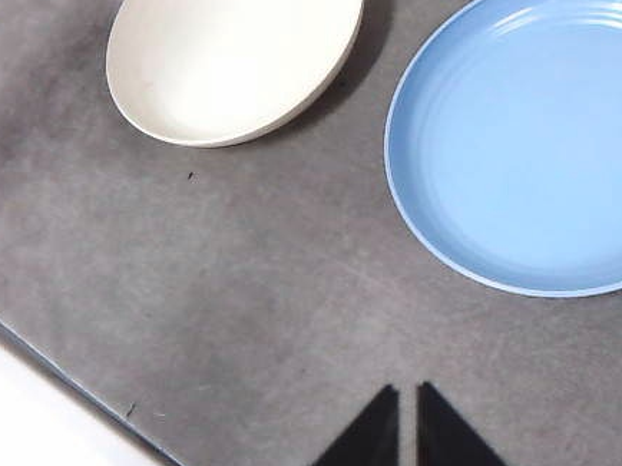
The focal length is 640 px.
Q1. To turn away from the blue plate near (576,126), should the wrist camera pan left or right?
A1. left

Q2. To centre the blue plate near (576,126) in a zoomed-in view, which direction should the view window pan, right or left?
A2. right

